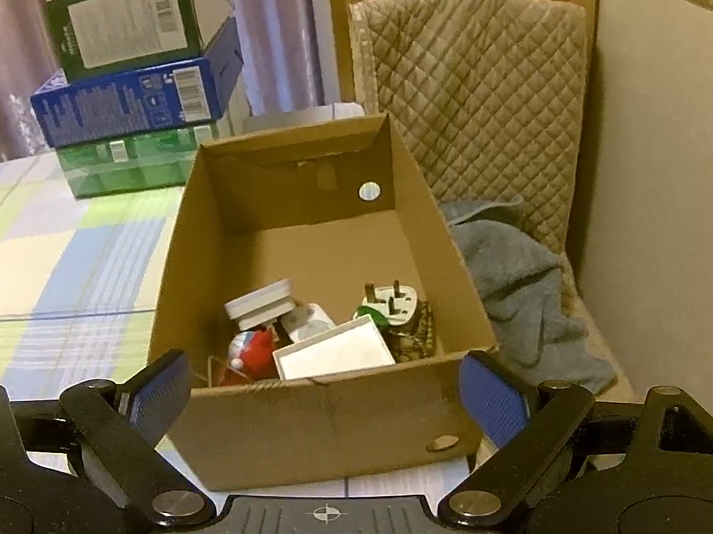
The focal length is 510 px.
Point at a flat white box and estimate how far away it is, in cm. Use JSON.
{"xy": [334, 354], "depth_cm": 40.1}
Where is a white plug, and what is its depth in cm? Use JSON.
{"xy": [395, 304], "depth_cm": 45.8}
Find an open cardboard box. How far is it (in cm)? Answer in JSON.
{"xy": [301, 425], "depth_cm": 29.8}
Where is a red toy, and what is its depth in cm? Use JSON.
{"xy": [253, 351], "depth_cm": 41.2}
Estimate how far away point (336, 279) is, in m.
0.534
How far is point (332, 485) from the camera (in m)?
0.347
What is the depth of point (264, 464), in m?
0.325
